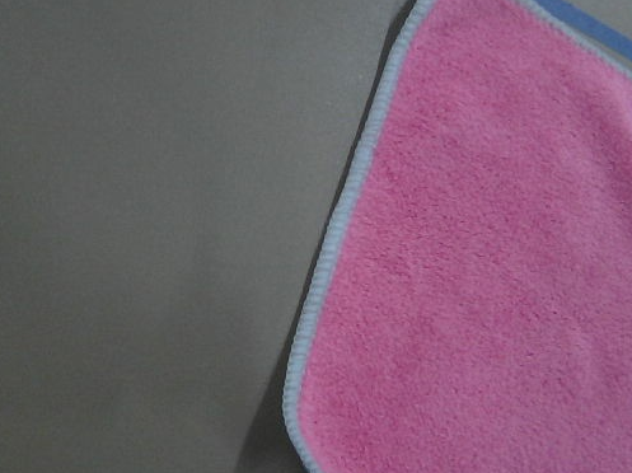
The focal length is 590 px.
> Tell me whether the surface at [47, 421] is closer to the camera than the surface at [310, 248].
Yes.
> Which one's further back, the surface at [261, 412] or the surface at [605, 193]?
Probably the surface at [605, 193].
> Depth of the surface at [76, 332] from the viewer?
Around 17.2 centimetres.
> I want to know how far the surface at [294, 453] is from the camera.
19.0 centimetres.
> The surface at [261, 412] and the surface at [605, 193]: distance?
I'd say 16.7 centimetres.
> What's the camera depth reading for the surface at [68, 197]?
Roughly 17.6 centimetres.
